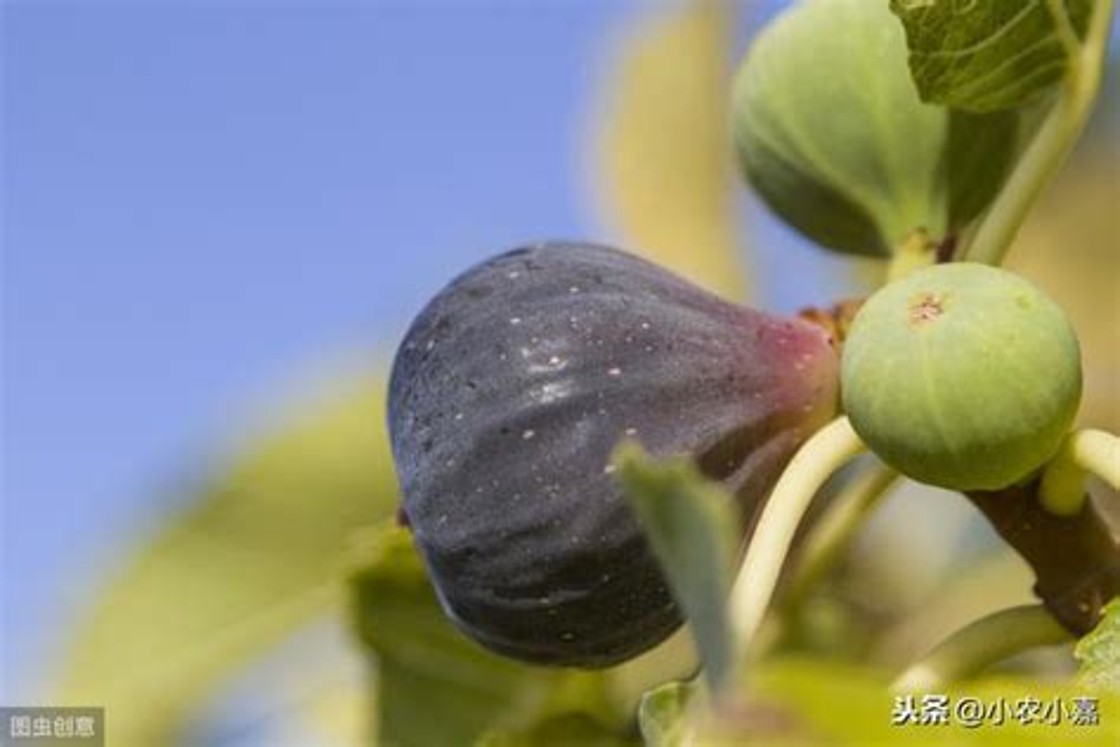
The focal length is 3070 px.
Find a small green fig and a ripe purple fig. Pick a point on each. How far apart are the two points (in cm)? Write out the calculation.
Small green fig: at (962, 377), depth ≈ 37.4 cm
Ripe purple fig: at (561, 424), depth ≈ 40.0 cm
Gap in the image plane ≈ 4.9 cm
Depth gap = 40.0 - 37.4 = 2.6 cm
Straight-line distance = sqrt(gap in the image plane^2 + depth gap^2) = sqrt(4.9^2 + 2.6^2) = 5.5 cm
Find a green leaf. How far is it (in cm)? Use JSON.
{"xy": [688, 544], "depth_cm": 30.8}
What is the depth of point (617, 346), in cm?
40.5
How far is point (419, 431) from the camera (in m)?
0.41
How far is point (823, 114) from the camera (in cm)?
44.2
